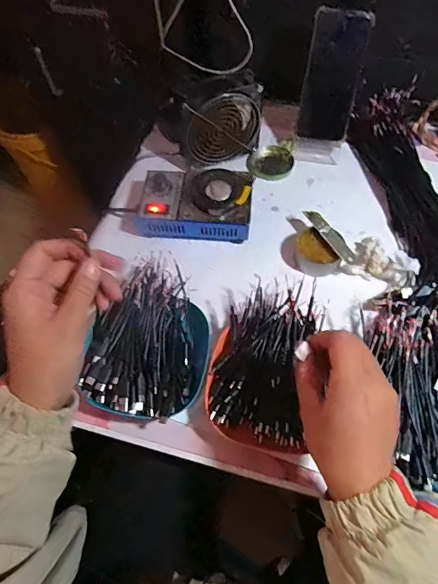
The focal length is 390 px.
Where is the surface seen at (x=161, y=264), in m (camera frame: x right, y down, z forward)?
(-0.069, -0.034, 0.468)

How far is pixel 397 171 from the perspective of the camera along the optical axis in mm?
566

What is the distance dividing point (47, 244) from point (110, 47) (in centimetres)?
51.8

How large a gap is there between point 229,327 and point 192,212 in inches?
6.56

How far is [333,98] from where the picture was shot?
0.57 metres

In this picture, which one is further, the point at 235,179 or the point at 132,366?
the point at 235,179

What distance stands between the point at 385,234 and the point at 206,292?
26.2cm

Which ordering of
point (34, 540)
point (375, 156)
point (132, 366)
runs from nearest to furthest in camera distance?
point (34, 540) < point (132, 366) < point (375, 156)

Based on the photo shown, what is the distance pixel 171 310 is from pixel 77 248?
0.16 meters

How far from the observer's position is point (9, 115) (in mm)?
943

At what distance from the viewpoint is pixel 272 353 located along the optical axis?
0.42 meters

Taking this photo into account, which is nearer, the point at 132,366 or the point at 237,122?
the point at 132,366

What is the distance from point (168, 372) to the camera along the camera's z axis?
426 millimetres

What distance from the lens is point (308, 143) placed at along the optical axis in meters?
0.61

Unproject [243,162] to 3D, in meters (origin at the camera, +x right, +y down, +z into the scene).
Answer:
(0.039, -0.205, 0.616)

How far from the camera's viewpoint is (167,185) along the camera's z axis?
53.4 centimetres

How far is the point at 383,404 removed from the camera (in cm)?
29.2

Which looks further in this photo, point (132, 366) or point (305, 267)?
point (305, 267)

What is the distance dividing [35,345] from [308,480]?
0.958 feet

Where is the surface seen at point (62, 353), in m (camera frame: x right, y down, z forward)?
(-0.118, 0.046, 0.294)

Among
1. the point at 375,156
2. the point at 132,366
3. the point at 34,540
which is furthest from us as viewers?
the point at 375,156

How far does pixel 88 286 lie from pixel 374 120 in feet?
1.71

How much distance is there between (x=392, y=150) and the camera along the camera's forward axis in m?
0.57
